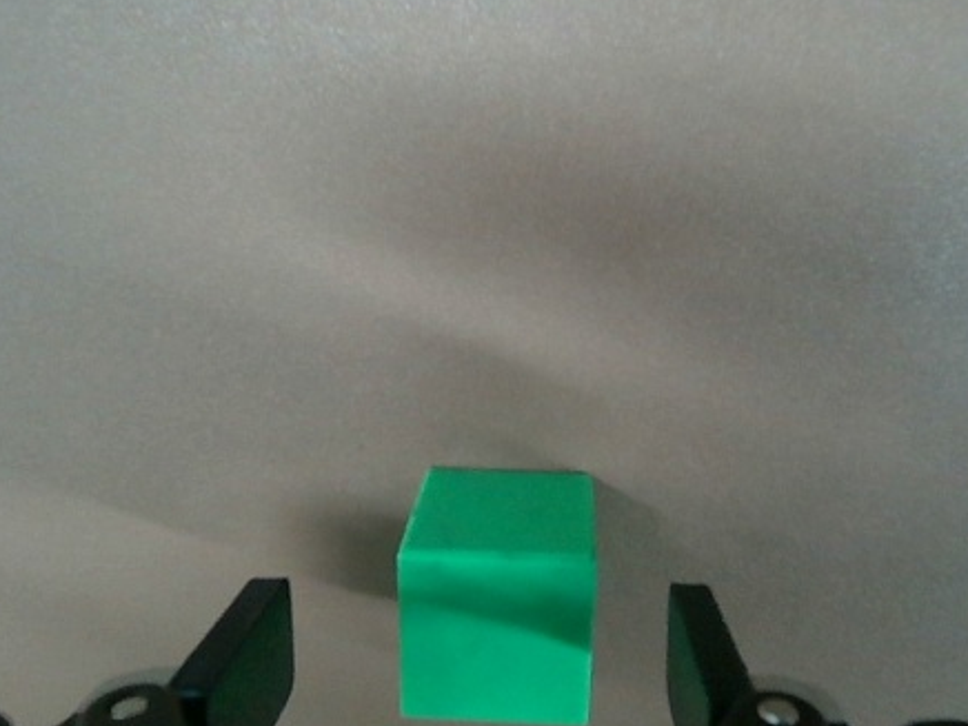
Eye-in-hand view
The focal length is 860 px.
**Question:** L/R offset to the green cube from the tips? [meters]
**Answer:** Right 0.005 metres.

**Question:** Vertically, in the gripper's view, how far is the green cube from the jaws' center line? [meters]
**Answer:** Up 0.022 metres.

